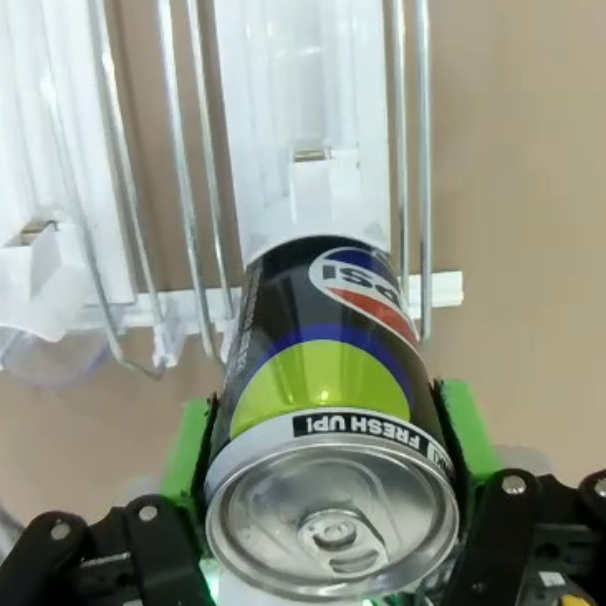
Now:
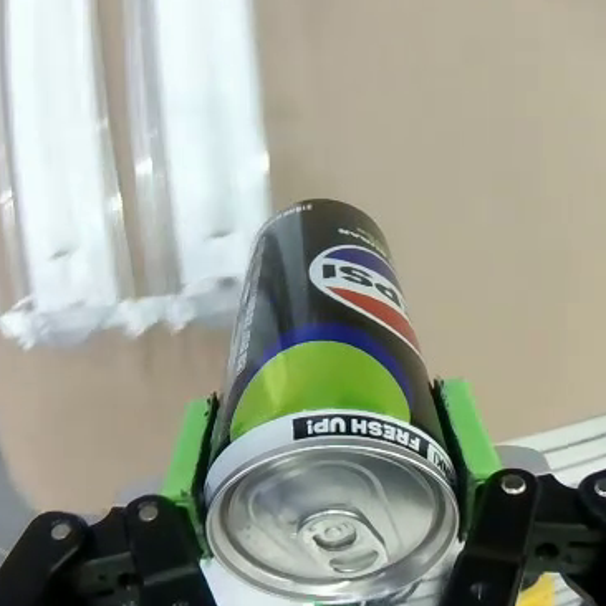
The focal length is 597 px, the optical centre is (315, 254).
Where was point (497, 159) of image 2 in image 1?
out of view
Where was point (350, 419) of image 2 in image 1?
moved
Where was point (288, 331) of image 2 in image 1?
moved
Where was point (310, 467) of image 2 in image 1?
moved
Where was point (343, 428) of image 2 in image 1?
moved
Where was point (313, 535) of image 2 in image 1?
moved
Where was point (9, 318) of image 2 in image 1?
out of view
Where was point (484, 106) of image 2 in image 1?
out of view
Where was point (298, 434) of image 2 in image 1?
moved
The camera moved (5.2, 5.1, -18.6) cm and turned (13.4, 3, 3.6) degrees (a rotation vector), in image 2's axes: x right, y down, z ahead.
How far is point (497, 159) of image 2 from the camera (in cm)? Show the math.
In image 1: out of view, so can't triangulate
Depth: about 44.9 cm
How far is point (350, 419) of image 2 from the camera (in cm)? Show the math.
In image 1: it moved, so can't triangulate
Depth: about 10.7 cm
